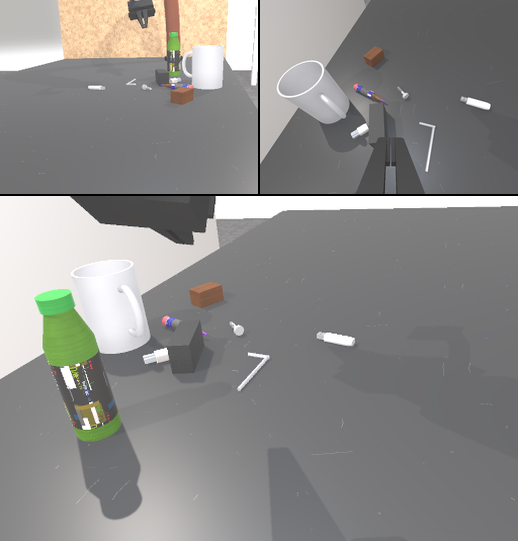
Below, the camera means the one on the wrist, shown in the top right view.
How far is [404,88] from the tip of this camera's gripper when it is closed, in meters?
0.24

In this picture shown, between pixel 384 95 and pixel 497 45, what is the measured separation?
0.33m

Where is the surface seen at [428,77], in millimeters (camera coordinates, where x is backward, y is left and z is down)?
(-325, -99, -50)

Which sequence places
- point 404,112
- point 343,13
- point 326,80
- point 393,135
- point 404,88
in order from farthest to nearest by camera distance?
point 343,13, point 404,88, point 404,112, point 393,135, point 326,80

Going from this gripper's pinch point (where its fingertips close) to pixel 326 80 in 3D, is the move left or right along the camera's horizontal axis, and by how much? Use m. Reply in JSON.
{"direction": "left", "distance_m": 0.111}

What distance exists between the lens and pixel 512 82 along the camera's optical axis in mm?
283

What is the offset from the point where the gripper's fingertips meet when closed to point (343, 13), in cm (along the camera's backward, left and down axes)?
(-78.2, 30.6, -58.1)

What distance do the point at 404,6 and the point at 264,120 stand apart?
0.72 meters

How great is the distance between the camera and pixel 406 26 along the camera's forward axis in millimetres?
460

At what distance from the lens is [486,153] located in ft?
0.72

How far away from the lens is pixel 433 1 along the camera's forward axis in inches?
20.77

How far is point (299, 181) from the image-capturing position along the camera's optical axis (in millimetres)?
239

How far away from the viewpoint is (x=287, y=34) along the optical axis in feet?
1.81

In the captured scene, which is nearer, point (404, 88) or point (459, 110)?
point (459, 110)

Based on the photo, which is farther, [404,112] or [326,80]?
[404,112]

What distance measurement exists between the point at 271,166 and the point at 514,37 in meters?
0.66

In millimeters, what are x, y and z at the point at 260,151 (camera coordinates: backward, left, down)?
(-516, 505, 214)

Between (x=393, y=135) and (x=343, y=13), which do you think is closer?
(x=393, y=135)

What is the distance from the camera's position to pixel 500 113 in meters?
0.25

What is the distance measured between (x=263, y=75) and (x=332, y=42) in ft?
1.41

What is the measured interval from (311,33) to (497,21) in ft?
2.55

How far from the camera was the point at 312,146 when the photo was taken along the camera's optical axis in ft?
0.89

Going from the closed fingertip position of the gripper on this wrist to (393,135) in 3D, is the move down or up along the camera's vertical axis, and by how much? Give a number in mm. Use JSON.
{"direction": "down", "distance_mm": 47}

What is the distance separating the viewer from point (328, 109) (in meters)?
0.26

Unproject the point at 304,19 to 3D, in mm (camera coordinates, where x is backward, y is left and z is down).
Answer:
(-615, 399, -365)

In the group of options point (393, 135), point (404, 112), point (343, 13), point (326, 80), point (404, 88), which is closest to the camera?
point (326, 80)

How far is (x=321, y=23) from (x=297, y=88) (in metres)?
0.62
